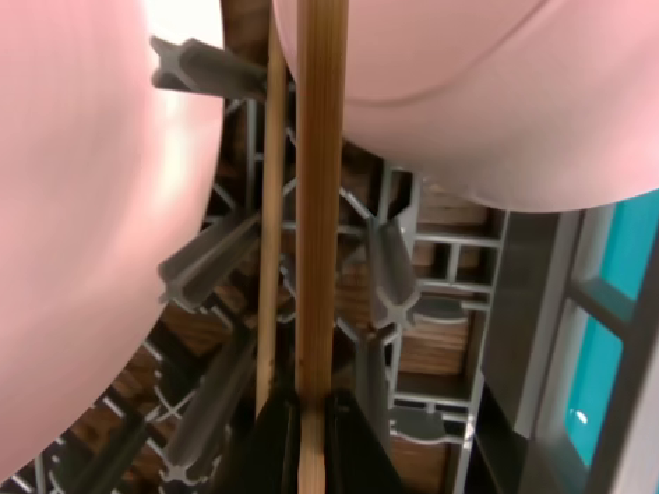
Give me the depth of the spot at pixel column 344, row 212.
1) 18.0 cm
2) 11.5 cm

1)

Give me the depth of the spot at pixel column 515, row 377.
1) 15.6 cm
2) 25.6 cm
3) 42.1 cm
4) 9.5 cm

1)

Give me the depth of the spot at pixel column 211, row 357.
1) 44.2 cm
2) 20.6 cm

2)

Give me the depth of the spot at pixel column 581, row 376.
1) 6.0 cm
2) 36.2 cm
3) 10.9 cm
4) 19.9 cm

4)

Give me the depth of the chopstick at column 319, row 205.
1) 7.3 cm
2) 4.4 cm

1)

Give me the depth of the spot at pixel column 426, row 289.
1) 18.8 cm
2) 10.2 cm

1)

